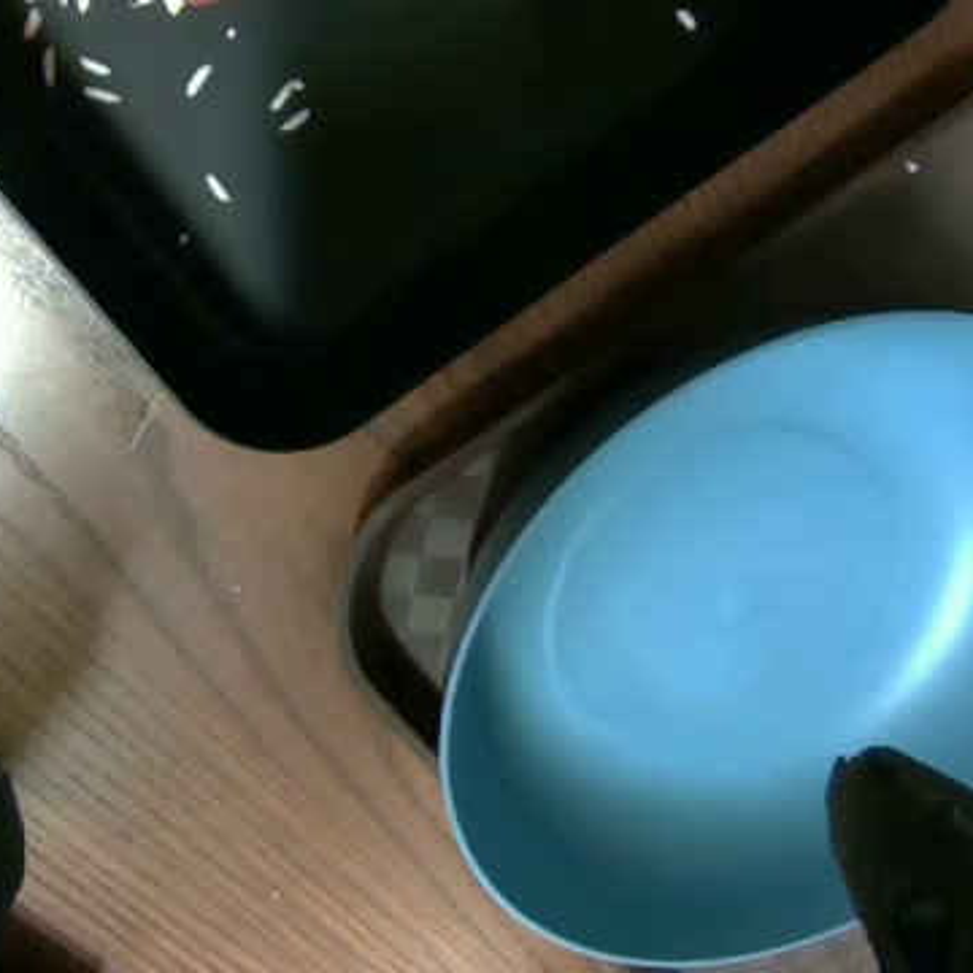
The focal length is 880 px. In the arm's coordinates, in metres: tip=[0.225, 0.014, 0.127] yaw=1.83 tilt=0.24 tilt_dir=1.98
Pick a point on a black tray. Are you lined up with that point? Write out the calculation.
Black tray: pixel (301, 295)
Spot straight below the gripper: (306, 459)
Offset right in the picture ≈ 0.004 m
Offset up in the picture ≈ 0.027 m
Picture right, in the arm's axes = (cos(yaw), sin(yaw)) = (cos(1.83), sin(1.83)) = (-0.256, 0.967)
Picture up, in the arm's axes = (-sin(yaw), cos(yaw)) = (-0.967, -0.256)
Move = offset right × picture right + offset up × picture up = 0.004 × (-0.256, 0.967) + 0.027 × (-0.967, -0.256) = (-0.027, -0.003) m
Goal = tip + move = (0.225, 0.014) + (-0.027, -0.003) = (0.198, 0.011) m
Length of the move = √((-0.027)² + (-0.003)²) = 0.027 m
Lined up (within 0.02 m)? 0.027 ≥ 0.02, so no
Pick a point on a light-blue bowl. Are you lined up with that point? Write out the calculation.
Light-blue bowl: pixel (825, 571)
Spot straight below the gripper: (306, 459)
Offset right in the picture ≈ 0.161 m
Offset up in the picture ≈ -0.062 m
Picture right, in the arm's axes = (cos(yaw), sin(yaw)) = (cos(1.83), sin(1.83)) = (-0.256, 0.967)
Picture up, in the arm's axes = (-sin(yaw), cos(yaw)) = (-0.967, -0.256)
Move = offset right × picture right + offset up × picture up = 0.161 × (-0.256, 0.967) + (-0.062) × (-0.967, -0.256) = (0.019, 0.172) m
Goal = tip + move = (0.225, 0.014) + (0.019, 0.172) = (0.244, 0.186) m
Length of the move = √(0.019² + 0.172²) = 0.173 m
Lined up (within 0.02 m)? 0.173 ≥ 0.02, so no
